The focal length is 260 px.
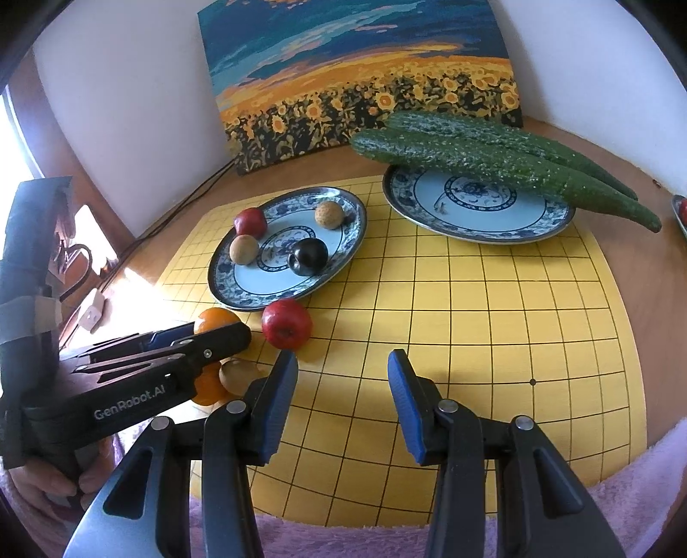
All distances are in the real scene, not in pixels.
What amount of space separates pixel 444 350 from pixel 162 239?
45.4 centimetres

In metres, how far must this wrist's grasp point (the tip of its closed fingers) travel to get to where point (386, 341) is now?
0.03

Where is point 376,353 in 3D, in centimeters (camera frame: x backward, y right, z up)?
(-14.5, 1.8, -3.8)

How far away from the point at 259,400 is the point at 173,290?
0.24 meters

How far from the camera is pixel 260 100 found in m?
0.34

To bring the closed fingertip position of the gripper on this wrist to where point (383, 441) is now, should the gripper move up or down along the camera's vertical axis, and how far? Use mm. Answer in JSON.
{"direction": "down", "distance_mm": 40}

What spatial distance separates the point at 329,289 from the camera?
0.607ft

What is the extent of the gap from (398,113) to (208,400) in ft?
1.04

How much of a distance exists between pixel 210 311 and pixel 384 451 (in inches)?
5.35

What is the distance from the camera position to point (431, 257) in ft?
0.58

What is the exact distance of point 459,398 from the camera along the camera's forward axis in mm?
115

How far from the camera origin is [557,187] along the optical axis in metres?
0.13

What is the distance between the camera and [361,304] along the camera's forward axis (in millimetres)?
169

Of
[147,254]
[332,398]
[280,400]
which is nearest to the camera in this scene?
[280,400]

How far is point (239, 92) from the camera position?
0.33 metres

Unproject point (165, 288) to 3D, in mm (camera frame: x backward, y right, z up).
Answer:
(-260, -213, -1)

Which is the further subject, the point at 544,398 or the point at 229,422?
the point at 544,398

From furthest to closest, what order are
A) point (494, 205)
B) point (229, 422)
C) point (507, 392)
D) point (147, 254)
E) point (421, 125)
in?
point (147, 254), point (421, 125), point (494, 205), point (507, 392), point (229, 422)

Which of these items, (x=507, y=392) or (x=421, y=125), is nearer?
(x=507, y=392)

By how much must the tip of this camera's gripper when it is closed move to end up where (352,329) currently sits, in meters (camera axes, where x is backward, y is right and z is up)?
(-0.030, 0.003, 0.011)

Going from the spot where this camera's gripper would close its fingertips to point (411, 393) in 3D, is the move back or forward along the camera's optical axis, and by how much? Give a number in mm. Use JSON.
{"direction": "back", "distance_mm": 46}

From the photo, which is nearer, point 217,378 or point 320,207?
point 217,378

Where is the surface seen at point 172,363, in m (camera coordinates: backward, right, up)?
(-0.085, -0.068, -0.030)

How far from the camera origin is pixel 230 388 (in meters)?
0.14

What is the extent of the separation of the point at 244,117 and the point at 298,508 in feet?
1.64

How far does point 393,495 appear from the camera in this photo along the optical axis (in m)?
0.09

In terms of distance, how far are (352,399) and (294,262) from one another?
9.9 centimetres
